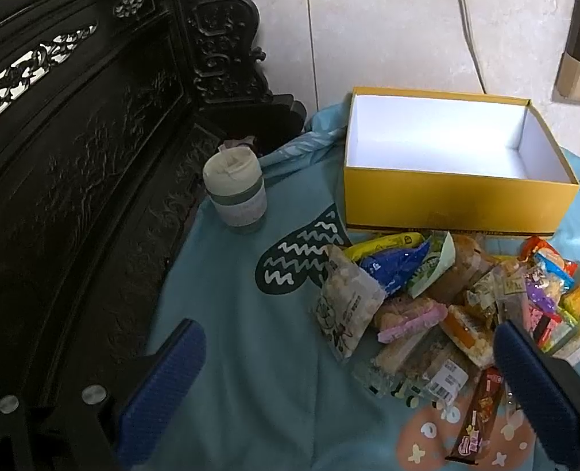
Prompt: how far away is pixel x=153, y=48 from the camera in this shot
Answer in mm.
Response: Roughly 438 millimetres from the viewpoint.

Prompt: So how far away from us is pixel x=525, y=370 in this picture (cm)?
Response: Close to 7.6 centimetres.

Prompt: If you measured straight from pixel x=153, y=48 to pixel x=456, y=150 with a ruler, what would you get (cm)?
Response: Straight line: 53.9 centimetres.

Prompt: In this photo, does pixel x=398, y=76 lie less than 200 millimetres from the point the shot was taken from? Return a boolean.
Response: false

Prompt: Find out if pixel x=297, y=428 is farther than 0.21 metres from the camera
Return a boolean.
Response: true

